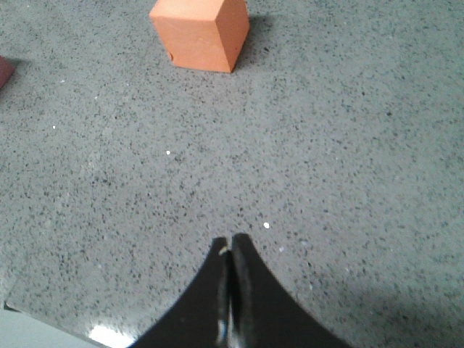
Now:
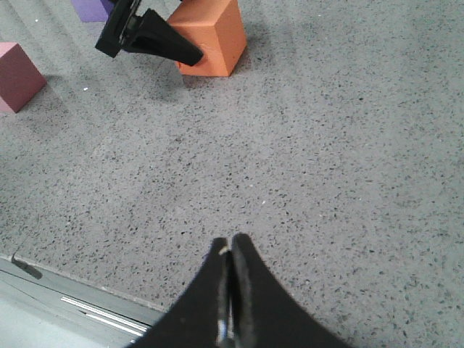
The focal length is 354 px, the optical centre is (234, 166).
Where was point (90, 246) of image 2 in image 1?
[90, 296]
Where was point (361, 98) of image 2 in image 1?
[389, 114]
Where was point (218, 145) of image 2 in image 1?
[225, 169]
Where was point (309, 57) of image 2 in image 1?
[325, 50]
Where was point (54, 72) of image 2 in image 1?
[22, 54]
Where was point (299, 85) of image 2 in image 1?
[316, 90]
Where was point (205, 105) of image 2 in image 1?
[206, 112]
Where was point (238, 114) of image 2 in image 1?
[245, 127]
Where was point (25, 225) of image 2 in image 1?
[14, 265]
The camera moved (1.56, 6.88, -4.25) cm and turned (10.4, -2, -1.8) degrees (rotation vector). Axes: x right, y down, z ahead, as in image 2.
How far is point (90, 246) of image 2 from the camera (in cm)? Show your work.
In image 1: (90, 296)
Lens distortion: small
Without the rotation = (90, 296) rotated by (-10.4, 2, 1.8) degrees = (87, 367)
Shift in y = 367 − 246 = 121 px
Pixels from centre = 367 − 166 = 201 px
Depth = (focal length × move down − pixels from centre × move ahead) / shift = (354 × 6.88 − 201 × (-4.25)) / 121 = (2435.52 − (-854.25)) / 121 = 3289.77 / 121 = 27.2 cm
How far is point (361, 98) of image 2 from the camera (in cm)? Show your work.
In image 1: (389, 114)
Lens distortion: small
Without the rotation = (389, 114) rotated by (-10.4, 2, 1.8) degrees = (403, 183)
Shift in y = 183 − 98 = 85 px
Pixels from centre = 183 − 166 = 17 px
Depth = (focal length × move down − pixels from centre × move ahead) / shift = (354 × 6.88 − 17 × (-4.25)) / 85 = (2435.52 − (-72.25)) / 85 = 2507.77 / 85 = 29.5 cm
